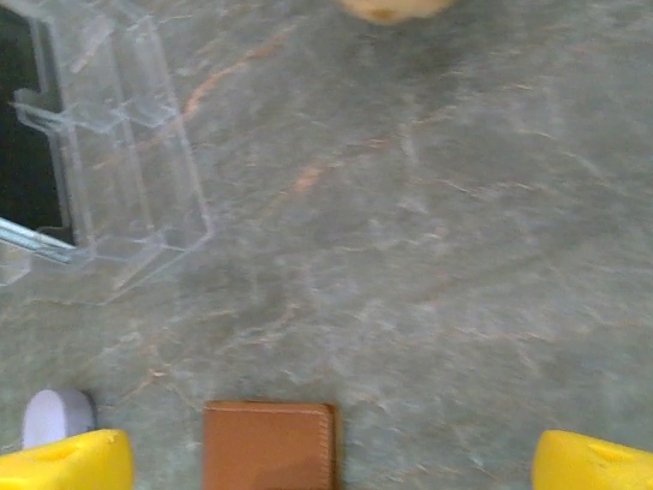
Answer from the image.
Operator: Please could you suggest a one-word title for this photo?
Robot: Tabletop
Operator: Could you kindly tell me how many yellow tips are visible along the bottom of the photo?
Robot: There are two yellow tips.
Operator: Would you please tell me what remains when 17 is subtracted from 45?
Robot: 28 remains
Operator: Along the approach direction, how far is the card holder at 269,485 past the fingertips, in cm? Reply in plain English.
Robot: Roughly 9.0 centimeters ahead of the tips.
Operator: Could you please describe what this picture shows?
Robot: A grey, marble-patterned surface holds a clear plastic stepped object, a brown leather-like item with stitching, a pale rounded object and part of a tan item at the top, with yellow gripper tips at the lower corners.
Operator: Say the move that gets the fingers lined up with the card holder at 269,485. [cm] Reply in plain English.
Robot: Shift 3.0 centimeters to the left and 11.6 centimeters down.
